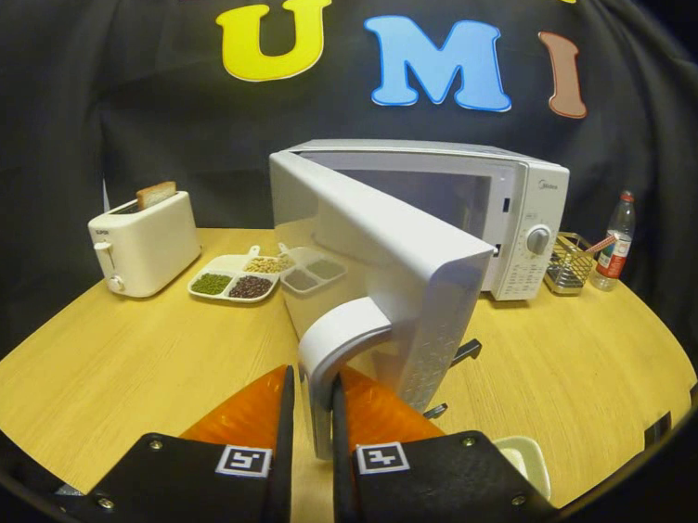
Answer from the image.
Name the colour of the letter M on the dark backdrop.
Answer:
Light blue
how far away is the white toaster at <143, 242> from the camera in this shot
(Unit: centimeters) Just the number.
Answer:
42
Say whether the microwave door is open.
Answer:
Yes, the microwave door is open.
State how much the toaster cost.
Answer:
Can't tell from the photo
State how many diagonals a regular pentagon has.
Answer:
A regular pentagon has five diagonals.
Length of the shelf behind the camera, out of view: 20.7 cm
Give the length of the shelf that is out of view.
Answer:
20.7 cm
